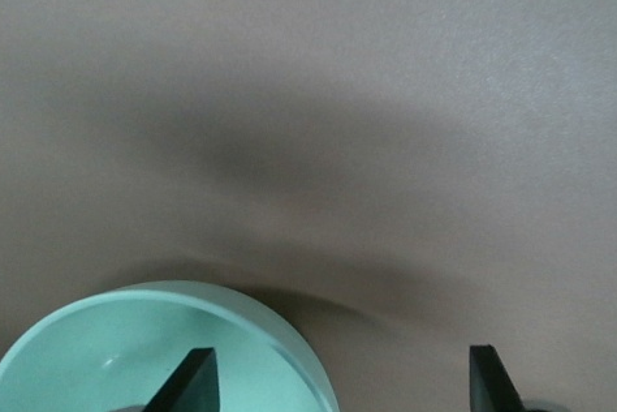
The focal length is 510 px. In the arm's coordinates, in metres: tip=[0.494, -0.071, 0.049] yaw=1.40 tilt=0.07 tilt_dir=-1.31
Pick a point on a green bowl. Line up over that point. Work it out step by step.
Green bowl: at (102, 383)
Going straight down, the gripper lands at: (360, 296)
Gap right in the picture ≈ -0.109 m
Gap up in the picture ≈ -0.033 m
Picture right, in the arm's axes = (cos(yaw), sin(yaw)) = (cos(1.40), sin(1.40)) = (0.170, 0.985)
Picture up, in the arm's axes = (-sin(yaw), cos(yaw)) = (-0.985, 0.170)
Move = gap right × picture right + gap up × picture up = -0.109 × (0.170, 0.985) + (-0.033) × (-0.985, 0.170) = (0.014, -0.113) m
New position = tip + move = (0.494, -0.071) + (0.014, -0.113) = (0.508, -0.184) m
Distance to move = √(0.014² + (-0.113)²) = 0.114 m
Lined up already (within 0.02 m)? 0.114 ≥ 0.02, so no
